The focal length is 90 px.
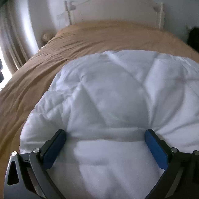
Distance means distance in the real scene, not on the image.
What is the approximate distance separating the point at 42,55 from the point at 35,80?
0.288 metres

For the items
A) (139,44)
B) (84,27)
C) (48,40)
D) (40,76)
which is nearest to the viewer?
(40,76)

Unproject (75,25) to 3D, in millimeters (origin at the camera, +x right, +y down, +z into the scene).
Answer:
(-364, -1050, 991)

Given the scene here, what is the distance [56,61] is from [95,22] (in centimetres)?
101.8

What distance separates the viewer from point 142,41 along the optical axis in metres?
0.465

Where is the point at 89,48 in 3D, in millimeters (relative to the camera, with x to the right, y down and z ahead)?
(-53, -258, 423)

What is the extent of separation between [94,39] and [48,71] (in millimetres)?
383

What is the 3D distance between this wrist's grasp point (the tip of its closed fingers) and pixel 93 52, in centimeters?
36.0

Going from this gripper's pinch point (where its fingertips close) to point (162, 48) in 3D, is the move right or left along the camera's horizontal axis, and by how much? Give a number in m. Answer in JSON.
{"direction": "right", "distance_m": 0.371}

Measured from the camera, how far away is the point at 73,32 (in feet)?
2.578

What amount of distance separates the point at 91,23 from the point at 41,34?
0.886m

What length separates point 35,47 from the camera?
1167mm

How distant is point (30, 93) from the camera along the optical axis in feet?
0.851

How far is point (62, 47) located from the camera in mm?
510

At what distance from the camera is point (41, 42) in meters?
1.175

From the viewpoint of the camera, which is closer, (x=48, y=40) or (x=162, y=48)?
(x=162, y=48)

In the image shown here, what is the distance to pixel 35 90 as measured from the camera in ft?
0.867

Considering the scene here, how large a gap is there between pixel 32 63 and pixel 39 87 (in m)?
0.299

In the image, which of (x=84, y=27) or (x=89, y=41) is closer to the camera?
(x=89, y=41)

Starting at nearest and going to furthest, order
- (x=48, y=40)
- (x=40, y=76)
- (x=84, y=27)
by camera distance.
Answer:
(x=40, y=76) → (x=84, y=27) → (x=48, y=40)

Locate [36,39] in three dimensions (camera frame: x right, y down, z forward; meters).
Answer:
(-1.059, -1.011, 1.065)

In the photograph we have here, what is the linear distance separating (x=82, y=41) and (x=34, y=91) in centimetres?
45.3

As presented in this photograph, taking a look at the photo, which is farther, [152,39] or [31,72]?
[152,39]

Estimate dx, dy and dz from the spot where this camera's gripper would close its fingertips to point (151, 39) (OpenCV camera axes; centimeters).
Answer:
(36.7, -49.3, 38.5)

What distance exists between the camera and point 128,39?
49.0 centimetres

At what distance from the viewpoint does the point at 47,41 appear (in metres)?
1.191
